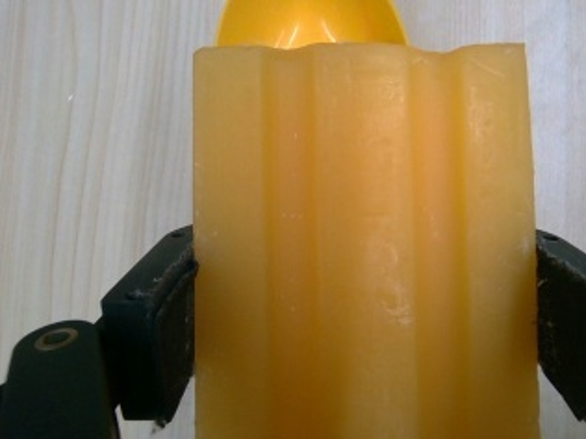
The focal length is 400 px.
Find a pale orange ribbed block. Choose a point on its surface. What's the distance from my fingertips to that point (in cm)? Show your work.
Where the fingertips would meet: pixel (357, 249), depth ≈ 11.4 cm
Pale orange ribbed block: pixel (364, 225), depth ≈ 7.5 cm
Forward = object depth − fingertip depth = 7.5 − 11.4 = -3.9 cm
Right of the fingertips ≈ -0.2 cm
Down from the fingertips ≈ -0.7 cm
Total distance = √(forward² + right² + down²) = √((-3.9)² + (-0.2)² + (-0.7)²) = 4.0 cm
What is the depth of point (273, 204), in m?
0.08
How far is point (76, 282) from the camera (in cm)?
21.8
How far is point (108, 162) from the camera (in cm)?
22.1
